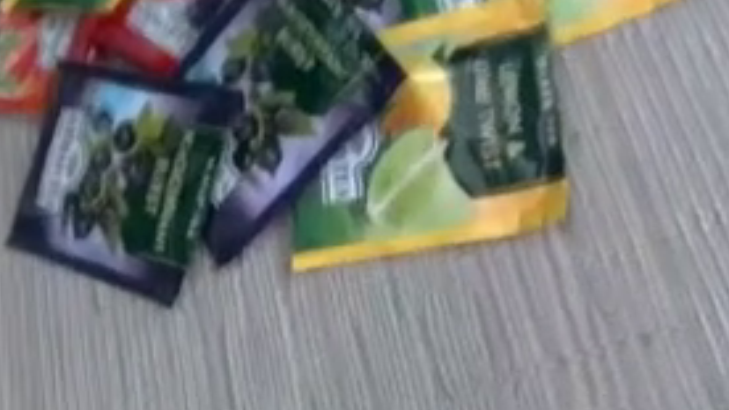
**Question:** Report the depth value at the spot at pixel x=394, y=257.
[A] 18.1 in
[B] 8.7 in
[C] 26.0 in
[D] 12.6 in
**Answer:** B

**Question:** Please give distance of the spot at pixel x=447, y=347 from the spot at pixel x=146, y=249.
[A] 2.4 in
[B] 3.8 in
**Answer:** B

**Question:** What is the distance between the spot at pixel x=616, y=56 and the spot at pixel x=394, y=257, measured point to point?
[A] 3.0 in
[B] 2.1 in
**Answer:** A

